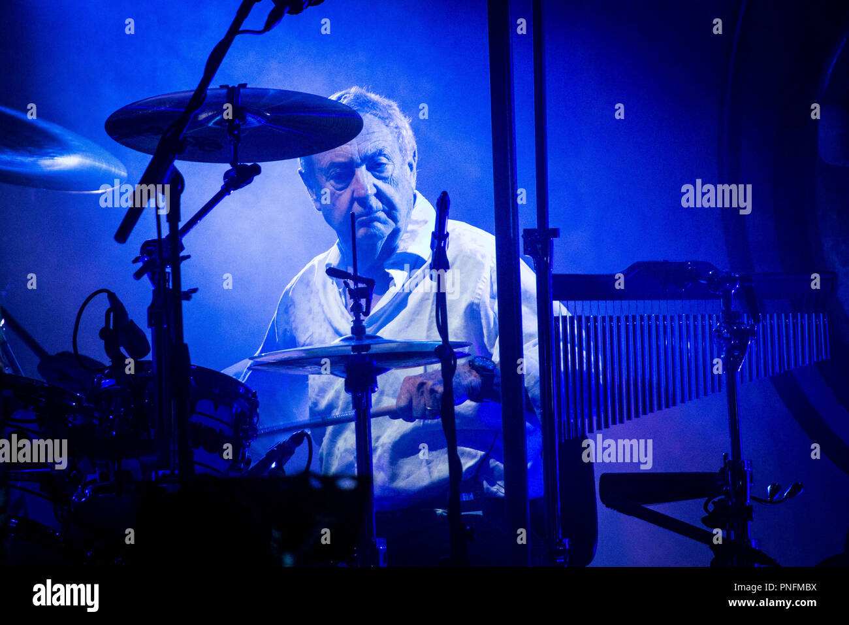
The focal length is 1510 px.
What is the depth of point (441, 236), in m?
4.395
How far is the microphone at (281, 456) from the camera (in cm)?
569.5
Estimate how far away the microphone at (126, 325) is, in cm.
490.2
